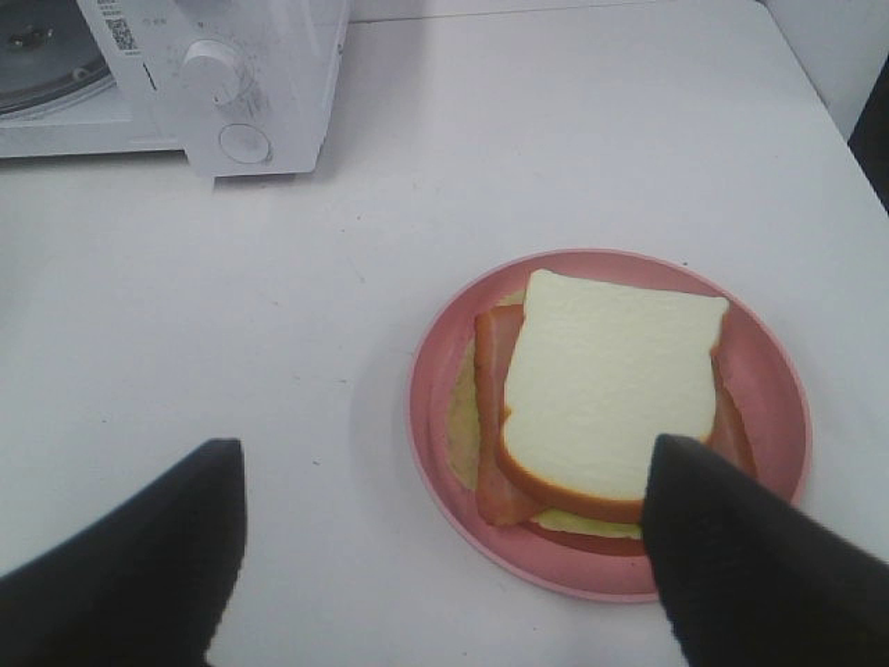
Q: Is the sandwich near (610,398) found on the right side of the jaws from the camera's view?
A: Yes
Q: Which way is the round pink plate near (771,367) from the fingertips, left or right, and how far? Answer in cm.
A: 18.4 cm to the right
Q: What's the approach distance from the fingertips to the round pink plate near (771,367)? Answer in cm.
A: 24.1 cm
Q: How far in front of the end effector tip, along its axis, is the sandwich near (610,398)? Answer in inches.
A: 7.9 in
